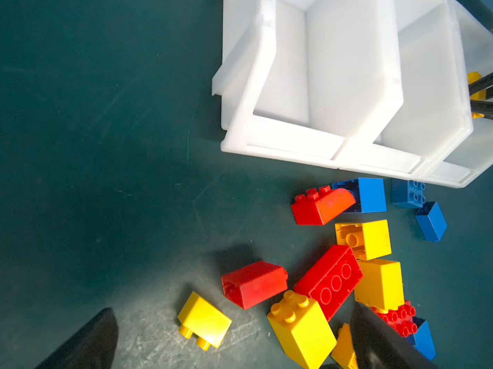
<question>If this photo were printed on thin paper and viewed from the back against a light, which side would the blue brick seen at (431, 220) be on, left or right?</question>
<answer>left</answer>
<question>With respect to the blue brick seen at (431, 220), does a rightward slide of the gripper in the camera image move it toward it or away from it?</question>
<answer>toward it</answer>
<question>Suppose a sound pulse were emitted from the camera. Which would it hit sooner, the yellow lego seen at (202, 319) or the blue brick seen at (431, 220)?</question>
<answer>the yellow lego</answer>
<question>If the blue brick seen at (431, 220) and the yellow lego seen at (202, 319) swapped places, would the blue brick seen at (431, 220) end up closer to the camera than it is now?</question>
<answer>yes</answer>
